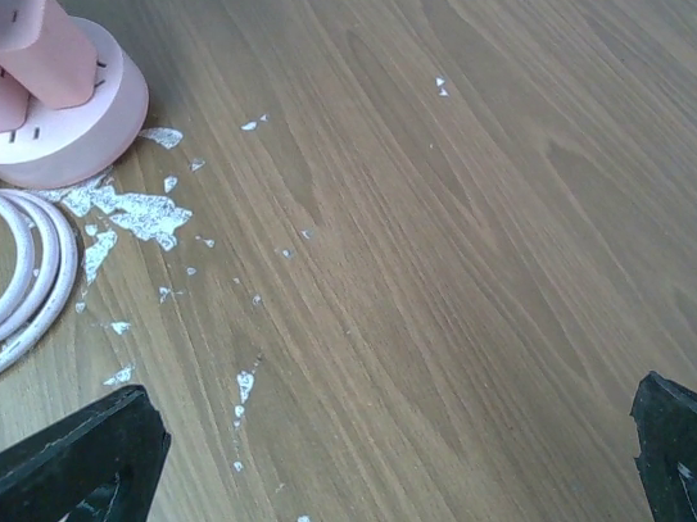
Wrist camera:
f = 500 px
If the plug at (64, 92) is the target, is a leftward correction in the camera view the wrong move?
no
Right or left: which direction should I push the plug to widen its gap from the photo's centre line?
left
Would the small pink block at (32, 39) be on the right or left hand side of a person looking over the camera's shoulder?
left
